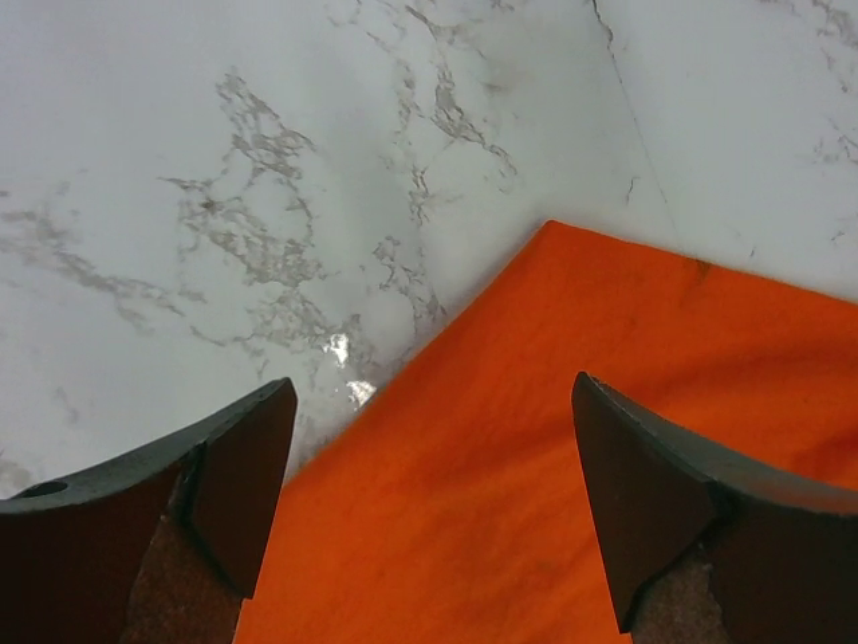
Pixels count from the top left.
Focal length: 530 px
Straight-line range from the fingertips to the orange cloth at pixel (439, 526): 0.120 m.
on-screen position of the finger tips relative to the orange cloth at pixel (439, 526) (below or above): Above.
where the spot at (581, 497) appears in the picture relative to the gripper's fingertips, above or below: Below.
